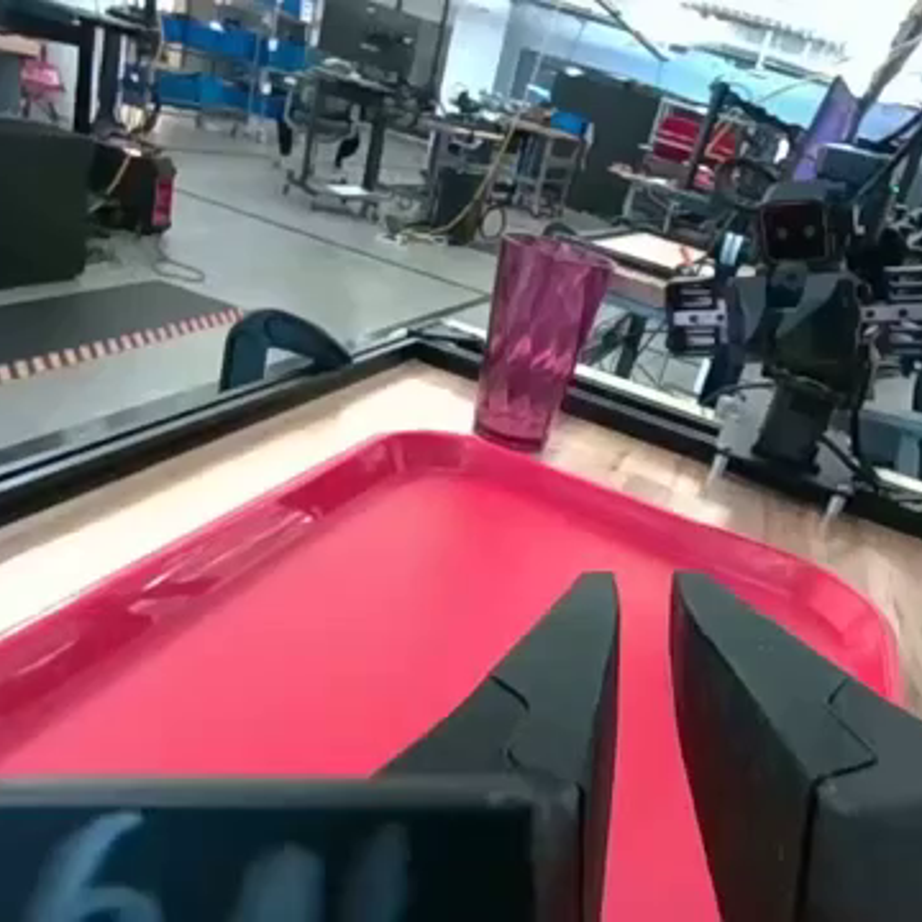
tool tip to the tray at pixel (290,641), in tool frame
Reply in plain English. Go 14.0 cm to the left, 14.5 cm down and 22.6 cm forward.
